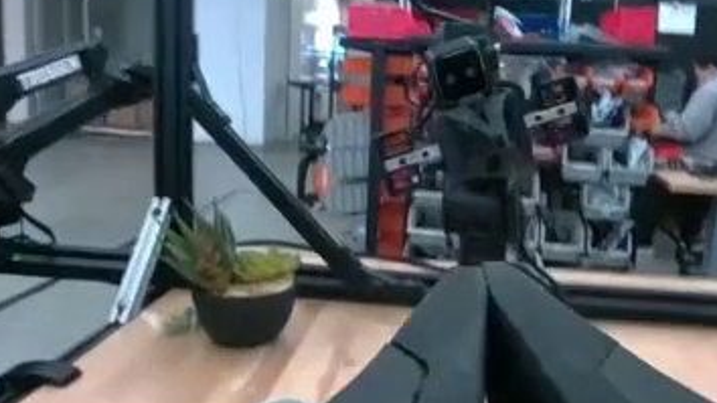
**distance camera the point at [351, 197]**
~282.2 centimeters

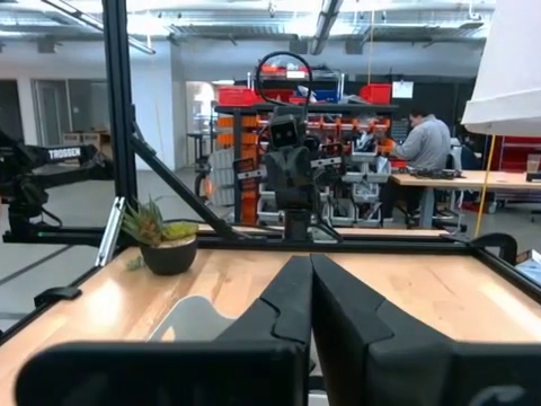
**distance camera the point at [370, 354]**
~5.5 centimeters

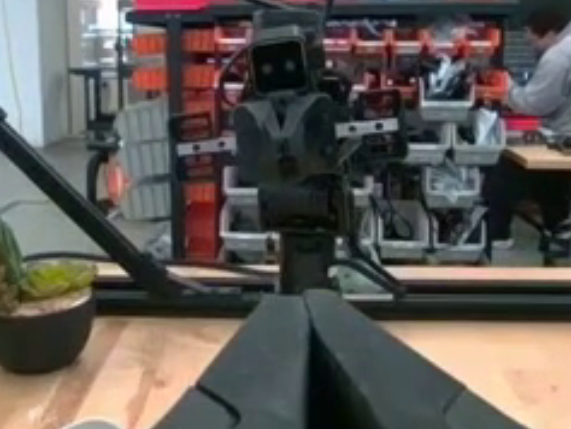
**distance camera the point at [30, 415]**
~55.6 centimeters

